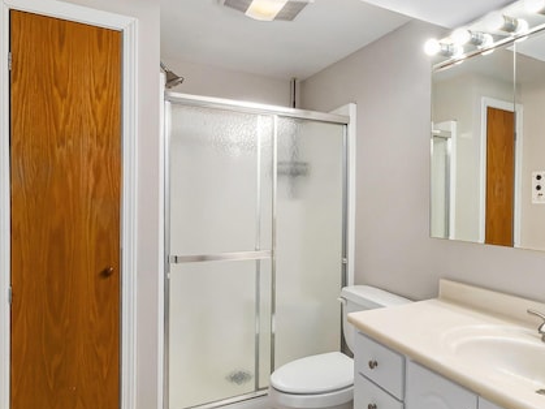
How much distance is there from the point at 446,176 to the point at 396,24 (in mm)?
908

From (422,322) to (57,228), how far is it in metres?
1.53

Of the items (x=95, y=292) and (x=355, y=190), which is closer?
(x=95, y=292)

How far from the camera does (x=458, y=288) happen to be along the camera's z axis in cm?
158

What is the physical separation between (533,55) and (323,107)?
1.55 meters

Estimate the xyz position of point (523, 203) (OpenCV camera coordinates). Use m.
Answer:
(1.00, 0.00, 1.35)

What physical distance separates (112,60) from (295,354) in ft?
6.24

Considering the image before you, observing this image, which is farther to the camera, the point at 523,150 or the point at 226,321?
the point at 226,321

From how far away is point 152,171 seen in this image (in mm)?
1829

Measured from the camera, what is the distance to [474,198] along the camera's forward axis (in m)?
1.56

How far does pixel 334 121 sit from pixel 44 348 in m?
1.91

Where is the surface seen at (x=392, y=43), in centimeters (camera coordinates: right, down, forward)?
(69, -91, 207)

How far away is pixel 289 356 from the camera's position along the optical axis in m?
2.36

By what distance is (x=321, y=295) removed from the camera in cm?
243

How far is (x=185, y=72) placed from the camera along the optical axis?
9.11ft

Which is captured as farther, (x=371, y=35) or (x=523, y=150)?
(x=371, y=35)

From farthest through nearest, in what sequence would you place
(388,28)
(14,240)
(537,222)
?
1. (388,28)
2. (14,240)
3. (537,222)

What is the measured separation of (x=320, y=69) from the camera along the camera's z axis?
2765 mm

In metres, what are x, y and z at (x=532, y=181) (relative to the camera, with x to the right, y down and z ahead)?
(1.01, -0.09, 1.31)

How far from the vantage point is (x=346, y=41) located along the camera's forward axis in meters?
2.25

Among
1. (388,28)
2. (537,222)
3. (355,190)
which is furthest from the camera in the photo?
(355,190)

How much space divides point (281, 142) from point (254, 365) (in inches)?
54.1

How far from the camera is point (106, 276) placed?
5.75 feet
